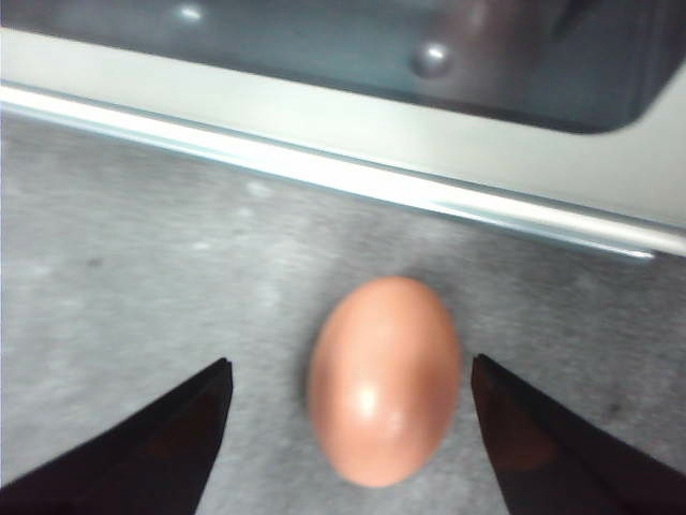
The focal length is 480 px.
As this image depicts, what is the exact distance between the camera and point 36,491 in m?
0.068

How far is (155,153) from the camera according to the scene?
0.674 feet

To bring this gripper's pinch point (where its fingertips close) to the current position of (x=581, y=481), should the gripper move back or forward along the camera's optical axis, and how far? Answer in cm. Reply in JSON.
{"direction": "back", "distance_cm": 4.9}

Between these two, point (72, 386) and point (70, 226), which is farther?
point (70, 226)

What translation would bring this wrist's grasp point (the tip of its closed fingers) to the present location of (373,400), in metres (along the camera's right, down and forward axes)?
(0.005, 0.009, 0.006)

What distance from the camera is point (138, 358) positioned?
0.176 metres

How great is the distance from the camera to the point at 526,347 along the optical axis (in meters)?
0.163

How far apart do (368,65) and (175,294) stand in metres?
0.113

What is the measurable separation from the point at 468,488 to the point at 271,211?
0.119 metres

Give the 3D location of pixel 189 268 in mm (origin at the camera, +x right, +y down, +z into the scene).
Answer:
(-62, 5, 186)

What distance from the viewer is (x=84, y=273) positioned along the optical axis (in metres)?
0.190

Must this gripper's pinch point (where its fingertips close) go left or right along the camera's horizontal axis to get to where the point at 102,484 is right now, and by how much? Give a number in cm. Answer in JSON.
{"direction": "left", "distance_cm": 3.7}

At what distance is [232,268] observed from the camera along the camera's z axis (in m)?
0.184

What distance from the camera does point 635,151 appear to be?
109 mm

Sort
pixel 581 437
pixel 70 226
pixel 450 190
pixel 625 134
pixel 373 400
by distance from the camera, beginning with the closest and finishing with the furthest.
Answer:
1. pixel 581 437
2. pixel 625 134
3. pixel 373 400
4. pixel 450 190
5. pixel 70 226

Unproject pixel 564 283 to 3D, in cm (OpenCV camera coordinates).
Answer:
(7.4, 1.0, 16.8)

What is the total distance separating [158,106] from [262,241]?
59 mm

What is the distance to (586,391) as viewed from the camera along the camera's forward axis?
15.6 centimetres

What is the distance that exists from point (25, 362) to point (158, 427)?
12.9cm

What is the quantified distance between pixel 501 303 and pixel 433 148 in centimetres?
6.4

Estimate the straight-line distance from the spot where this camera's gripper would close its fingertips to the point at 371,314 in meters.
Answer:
0.021

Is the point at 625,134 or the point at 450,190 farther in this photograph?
the point at 450,190

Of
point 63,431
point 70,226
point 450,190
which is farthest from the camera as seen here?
point 70,226

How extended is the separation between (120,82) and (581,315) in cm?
17.2

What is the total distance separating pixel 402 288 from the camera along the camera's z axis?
0.145 metres

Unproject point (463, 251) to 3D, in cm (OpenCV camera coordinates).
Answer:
(4.1, -0.2, 17.6)

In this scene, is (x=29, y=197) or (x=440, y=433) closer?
(x=440, y=433)
